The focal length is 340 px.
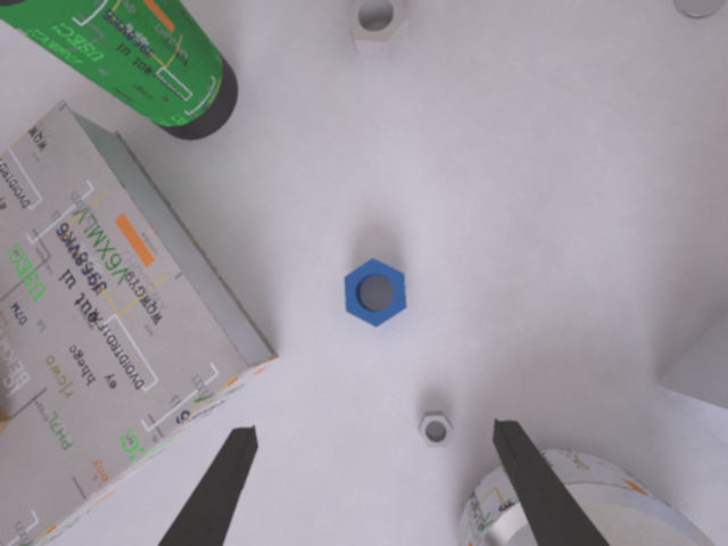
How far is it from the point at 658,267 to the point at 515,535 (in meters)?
0.118

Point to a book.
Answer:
(100, 325)

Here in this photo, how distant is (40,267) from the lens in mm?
152

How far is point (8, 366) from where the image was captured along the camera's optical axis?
0.493ft

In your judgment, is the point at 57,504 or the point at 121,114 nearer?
the point at 57,504

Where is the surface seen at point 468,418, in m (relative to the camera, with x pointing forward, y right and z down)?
(0.150, 0.045, 0.063)

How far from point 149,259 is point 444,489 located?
159 mm

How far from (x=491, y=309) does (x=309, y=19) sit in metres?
0.170

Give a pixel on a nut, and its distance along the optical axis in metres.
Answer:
[355,292], 0.148 metres

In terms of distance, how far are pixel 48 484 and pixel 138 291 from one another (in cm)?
8.8

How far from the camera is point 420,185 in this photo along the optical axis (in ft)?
0.528

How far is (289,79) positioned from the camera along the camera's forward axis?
17.5cm

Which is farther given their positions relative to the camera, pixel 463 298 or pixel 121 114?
pixel 121 114

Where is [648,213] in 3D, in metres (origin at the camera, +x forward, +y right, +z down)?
(0.146, 0.121, -0.025)

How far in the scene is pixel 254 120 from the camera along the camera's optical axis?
0.176 m

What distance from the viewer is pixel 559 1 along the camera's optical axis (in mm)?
159

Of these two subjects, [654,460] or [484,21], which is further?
[484,21]

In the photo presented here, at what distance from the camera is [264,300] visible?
16.7 centimetres

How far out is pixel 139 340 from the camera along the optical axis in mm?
142
